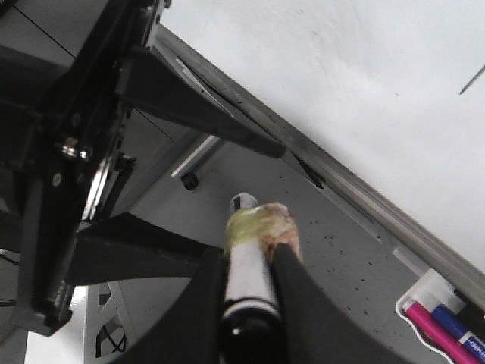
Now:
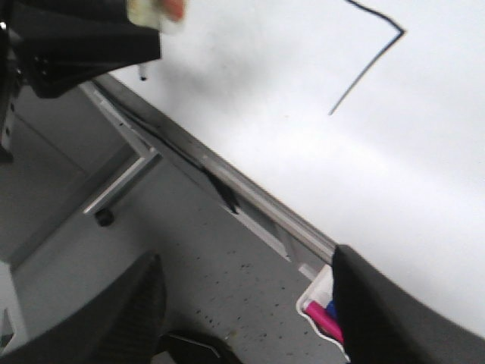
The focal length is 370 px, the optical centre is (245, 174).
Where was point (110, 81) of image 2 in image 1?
[188, 51]
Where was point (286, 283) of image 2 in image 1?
[373, 258]
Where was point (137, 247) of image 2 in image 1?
[220, 211]
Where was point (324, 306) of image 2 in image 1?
[429, 310]
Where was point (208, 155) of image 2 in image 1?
[295, 136]
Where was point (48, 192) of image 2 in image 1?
[139, 157]
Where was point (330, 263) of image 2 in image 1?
[451, 281]
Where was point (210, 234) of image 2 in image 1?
[291, 202]
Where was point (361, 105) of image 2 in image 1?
out of view
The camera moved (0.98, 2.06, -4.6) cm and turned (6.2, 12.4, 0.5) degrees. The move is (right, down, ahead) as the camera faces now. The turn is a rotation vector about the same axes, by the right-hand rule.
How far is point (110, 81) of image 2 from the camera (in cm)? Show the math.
Same point in image 1: (188, 51)
Lens distortion: small
Without the rotation = (188, 51) rotated by (-6.2, -12.4, -0.5) degrees = (104, 89)
Parallax in y = 89 - 81 = 8 px, too small to triangulate
Depth by eye ≈ 44.0 cm
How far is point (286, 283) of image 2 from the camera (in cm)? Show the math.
Same point in image 1: (373, 258)
Lens distortion: small
Without the rotation = (373, 258) rotated by (-6.2, -12.4, -0.5) degrees = (292, 295)
Parallax in y = 295 - 283 = 12 px
Pixels from centre = 295 - 174 = 121 px
Depth = (focal length * move down - pixels from centre * move ahead) / parallax = (370 * 2.06 - 121 * (-4.6)) / 12 = (762.2 - (-556.6)) / 12 = 1318.8 / 12 = 109.9 cm
